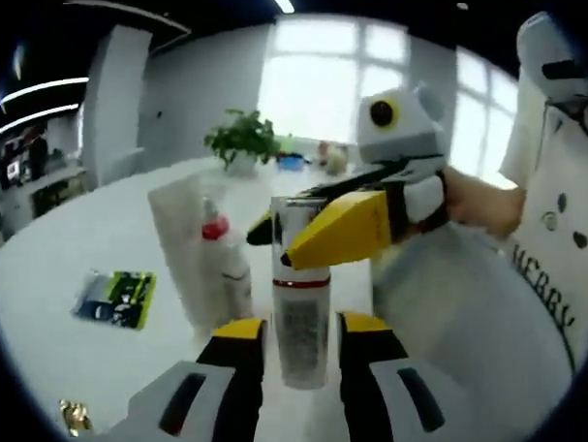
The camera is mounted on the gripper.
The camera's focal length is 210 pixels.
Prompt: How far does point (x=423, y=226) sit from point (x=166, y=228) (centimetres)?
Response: 21.4 centimetres

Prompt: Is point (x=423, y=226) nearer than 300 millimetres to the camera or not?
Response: yep

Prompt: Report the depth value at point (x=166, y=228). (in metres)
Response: 0.139 metres

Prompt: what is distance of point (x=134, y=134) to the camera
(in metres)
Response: 2.043 metres

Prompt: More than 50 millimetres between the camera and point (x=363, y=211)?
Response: yep

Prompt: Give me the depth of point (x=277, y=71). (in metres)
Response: 2.006 metres

